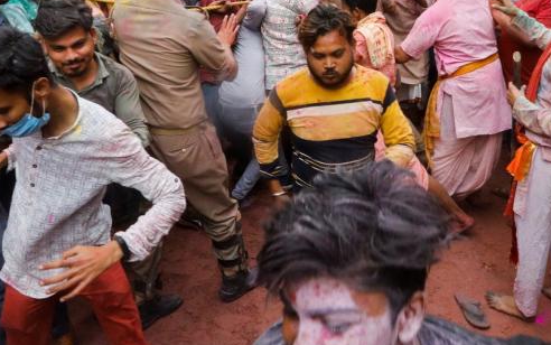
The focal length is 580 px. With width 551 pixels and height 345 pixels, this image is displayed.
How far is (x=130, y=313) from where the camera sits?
273cm

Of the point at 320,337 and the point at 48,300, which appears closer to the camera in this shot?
the point at 320,337

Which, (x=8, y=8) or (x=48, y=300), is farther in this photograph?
(x=8, y=8)

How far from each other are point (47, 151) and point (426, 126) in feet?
9.07

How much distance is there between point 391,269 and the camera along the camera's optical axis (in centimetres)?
114

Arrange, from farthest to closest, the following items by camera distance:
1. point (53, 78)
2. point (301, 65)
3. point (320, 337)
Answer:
point (301, 65) > point (53, 78) > point (320, 337)

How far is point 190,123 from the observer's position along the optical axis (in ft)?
11.8

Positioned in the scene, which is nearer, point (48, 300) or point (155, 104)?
point (48, 300)

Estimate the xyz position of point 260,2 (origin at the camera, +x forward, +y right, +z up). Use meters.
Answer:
(4.20, -0.10, 1.24)

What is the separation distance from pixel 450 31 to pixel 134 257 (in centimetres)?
256

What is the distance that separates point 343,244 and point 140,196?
3.09 meters

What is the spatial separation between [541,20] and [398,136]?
194 cm

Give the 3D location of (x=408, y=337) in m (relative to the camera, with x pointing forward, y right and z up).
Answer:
(1.20, 0.28, -0.34)

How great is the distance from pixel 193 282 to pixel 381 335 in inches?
124

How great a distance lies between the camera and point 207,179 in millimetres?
3664

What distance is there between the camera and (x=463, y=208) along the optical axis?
4.57 metres

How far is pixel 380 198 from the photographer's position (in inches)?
46.4

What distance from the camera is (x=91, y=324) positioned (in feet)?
12.8

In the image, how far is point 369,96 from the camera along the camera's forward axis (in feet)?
9.64

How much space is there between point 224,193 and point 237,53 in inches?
45.6

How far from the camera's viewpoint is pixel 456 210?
4265mm

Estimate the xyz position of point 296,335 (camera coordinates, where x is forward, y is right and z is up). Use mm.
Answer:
(1182, 46, -319)

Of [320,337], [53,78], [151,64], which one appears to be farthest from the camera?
[151,64]
